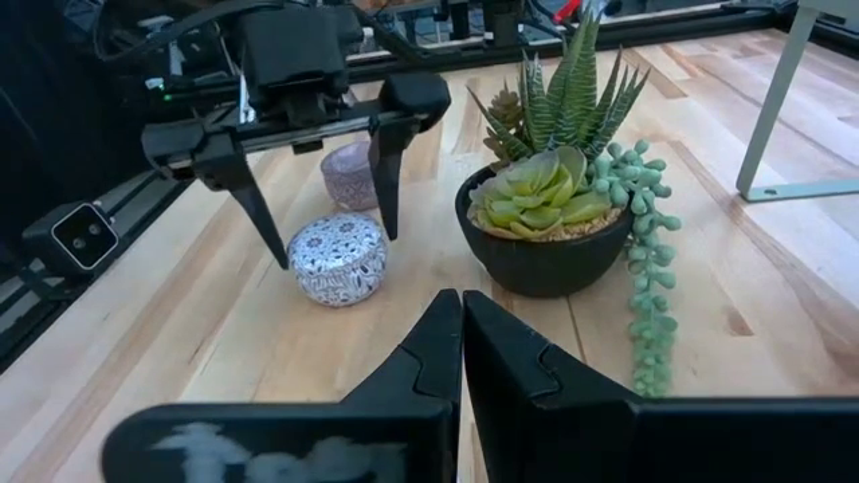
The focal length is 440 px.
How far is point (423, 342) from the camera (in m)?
0.08
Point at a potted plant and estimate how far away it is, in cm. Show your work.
Location: (550, 213)
Edges: (465, 237), (670, 193)
Size in the image = sqrt((670 - 465)^2 + (237 - 193)^2) = 210 px
Physical size ≈ 10.9 cm
Depth = focal length * physical size / size in the image = 440 * 10.9 / 210 = 22.8 cm
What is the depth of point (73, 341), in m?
0.30
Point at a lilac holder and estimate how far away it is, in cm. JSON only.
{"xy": [352, 177], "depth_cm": 35.2}
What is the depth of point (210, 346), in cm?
27.4
